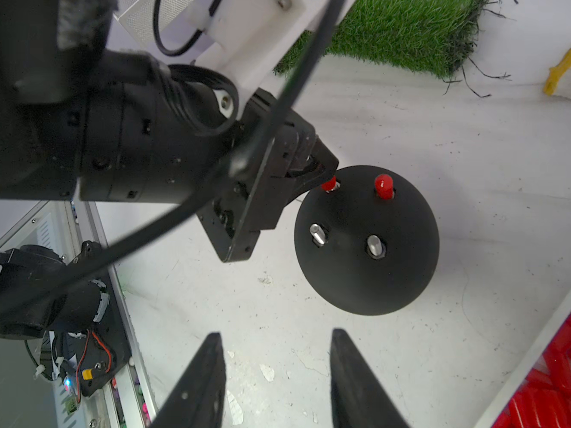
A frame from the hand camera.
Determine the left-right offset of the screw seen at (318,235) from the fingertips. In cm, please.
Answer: 3.3 to the right
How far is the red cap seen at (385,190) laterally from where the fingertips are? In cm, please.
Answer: 7.7 to the right
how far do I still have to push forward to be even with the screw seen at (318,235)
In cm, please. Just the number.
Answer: 11.2
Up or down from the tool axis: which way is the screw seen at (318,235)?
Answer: down
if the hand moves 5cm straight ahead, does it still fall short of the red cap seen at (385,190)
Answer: yes
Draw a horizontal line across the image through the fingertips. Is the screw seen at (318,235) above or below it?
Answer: above
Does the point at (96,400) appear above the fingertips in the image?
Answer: no
